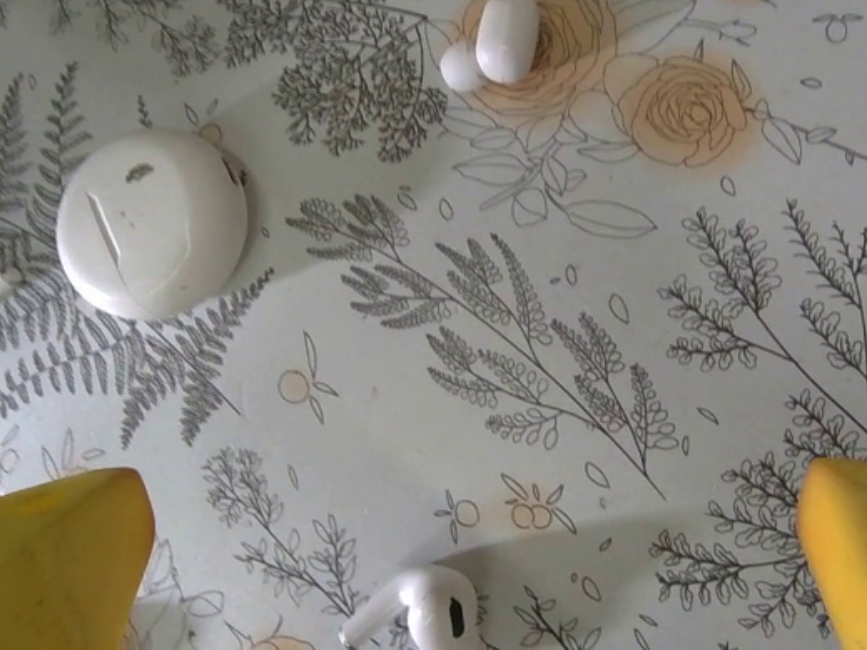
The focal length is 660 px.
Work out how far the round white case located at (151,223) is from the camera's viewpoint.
15.6 cm

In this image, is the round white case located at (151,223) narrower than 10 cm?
Yes

